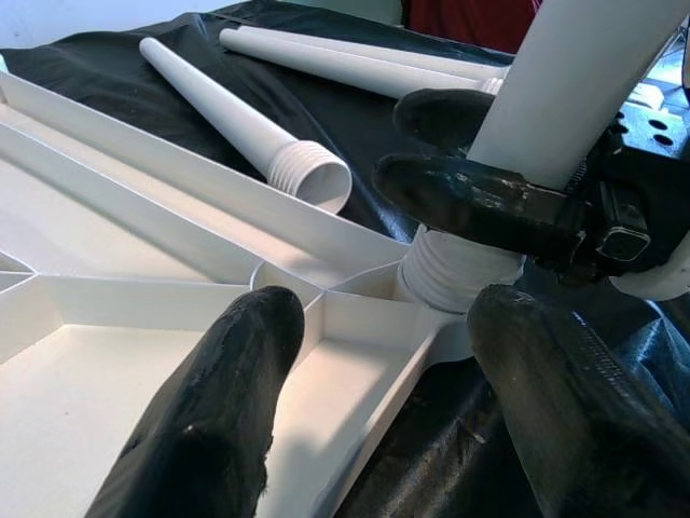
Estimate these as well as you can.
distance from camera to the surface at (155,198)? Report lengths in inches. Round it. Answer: About 12 in from the camera.
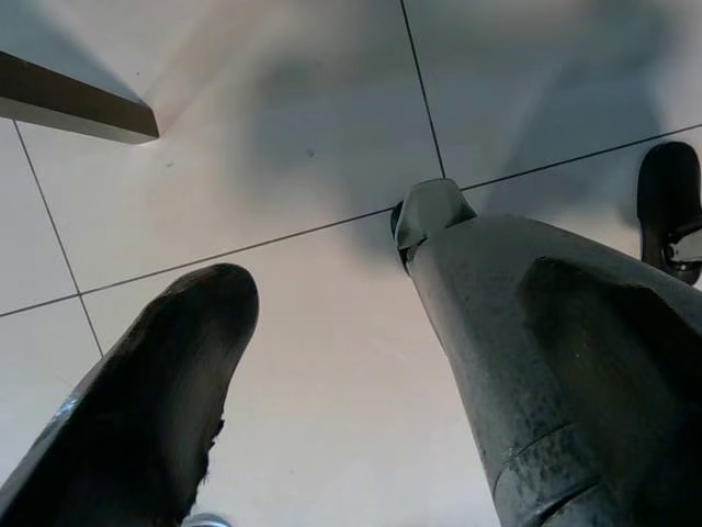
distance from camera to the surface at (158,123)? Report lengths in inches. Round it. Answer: About 22 in from the camera.
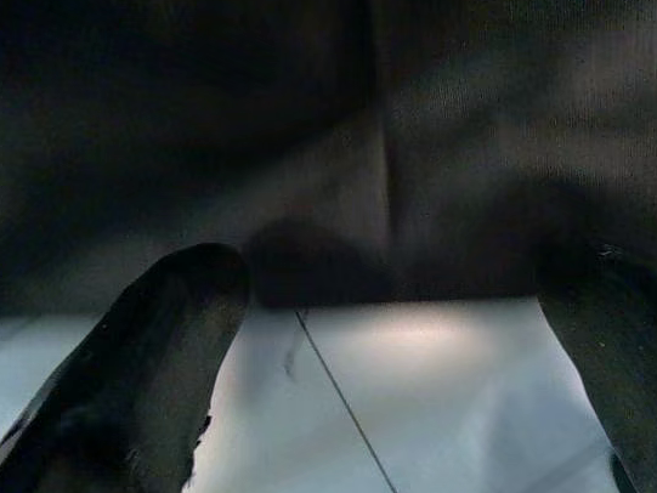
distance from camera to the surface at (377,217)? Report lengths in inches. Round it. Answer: About 4 in from the camera.
